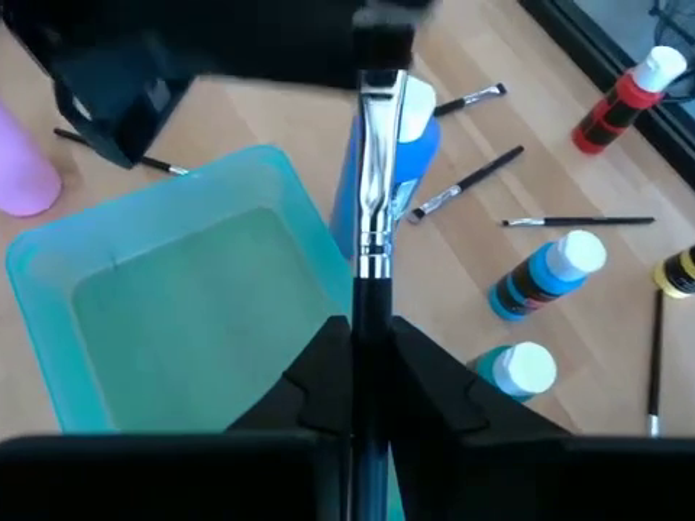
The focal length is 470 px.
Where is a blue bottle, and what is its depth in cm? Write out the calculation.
Position in the image: (553, 272)
Opposite edges: (534, 253), (558, 298)
Apparent size = √((558 − 534)² + (298 − 253)²) = 51 px
True size ≈ 3.3 cm
Depth = focal length × true size / apparent size = 470 × 3.3 / 51 = 30.4 cm
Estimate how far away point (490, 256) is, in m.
0.383
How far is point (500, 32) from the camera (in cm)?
48.5
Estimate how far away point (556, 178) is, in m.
0.420
